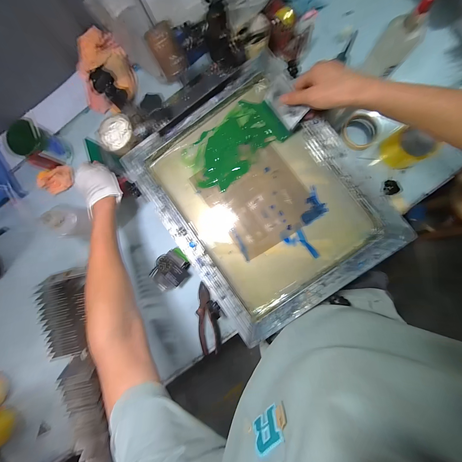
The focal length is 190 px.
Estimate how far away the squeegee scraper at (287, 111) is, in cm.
38.5
